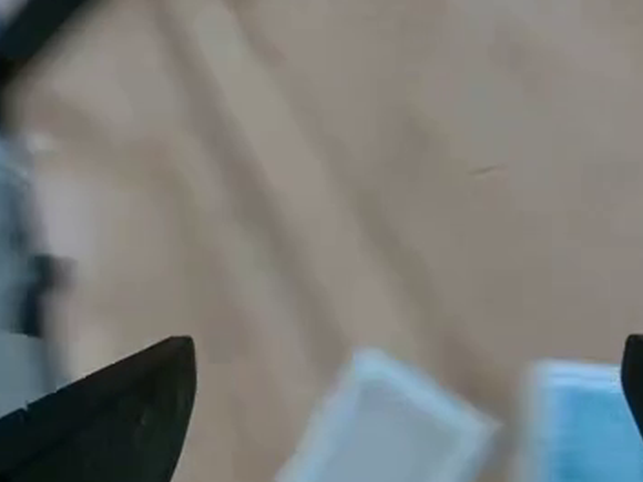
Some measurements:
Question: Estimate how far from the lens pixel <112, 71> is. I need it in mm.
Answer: 485 mm

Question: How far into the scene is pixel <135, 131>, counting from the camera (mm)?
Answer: 438 mm

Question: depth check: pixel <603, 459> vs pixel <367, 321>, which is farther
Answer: pixel <367, 321>

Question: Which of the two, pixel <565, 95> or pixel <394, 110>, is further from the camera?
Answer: pixel <394, 110>

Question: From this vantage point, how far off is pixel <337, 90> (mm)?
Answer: 343 mm

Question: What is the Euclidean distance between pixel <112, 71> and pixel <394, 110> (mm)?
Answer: 275 mm

